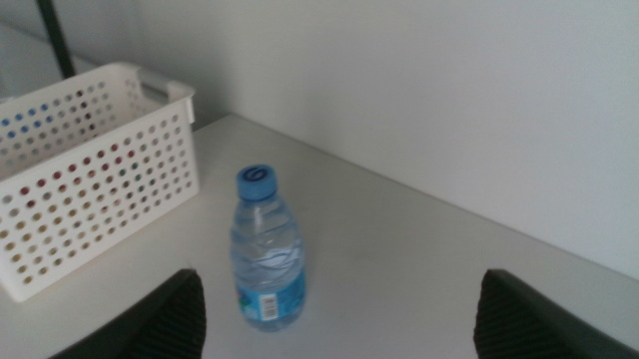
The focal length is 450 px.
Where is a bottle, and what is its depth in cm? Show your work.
Position in the image: (267, 249)
Endpoints: (230, 253), (301, 242)
Apparent size = sqrt((301 - 230)^2 + (253 - 242)^2) = 72 px
Physical size: about 6.2 cm
Distance = focal length * physical size / apparent size = 450 * 6.2 / 72 = 38.8 cm
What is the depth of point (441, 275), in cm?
48.5
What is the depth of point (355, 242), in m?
0.535
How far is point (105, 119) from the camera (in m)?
0.636
